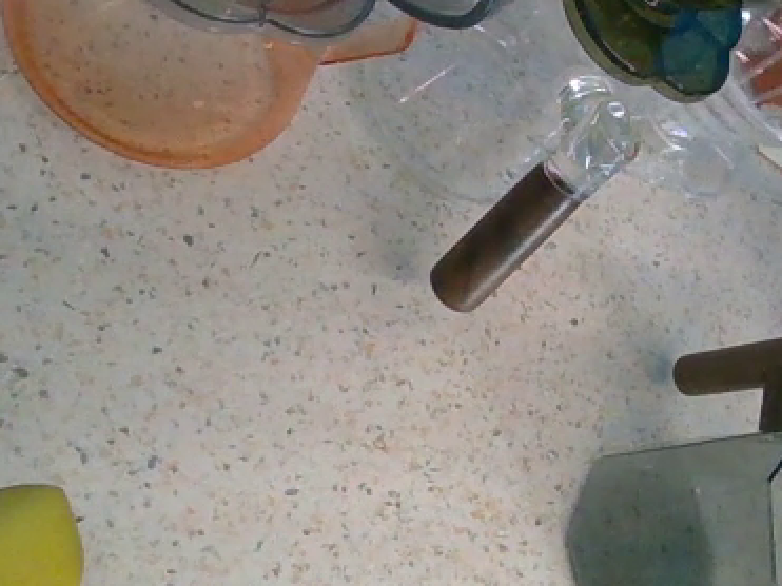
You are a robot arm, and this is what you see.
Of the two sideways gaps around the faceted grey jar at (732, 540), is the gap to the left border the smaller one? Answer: no
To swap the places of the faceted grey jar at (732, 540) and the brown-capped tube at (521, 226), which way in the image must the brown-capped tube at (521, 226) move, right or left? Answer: right
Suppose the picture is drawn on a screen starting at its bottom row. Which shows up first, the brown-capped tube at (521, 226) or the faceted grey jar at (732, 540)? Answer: the faceted grey jar
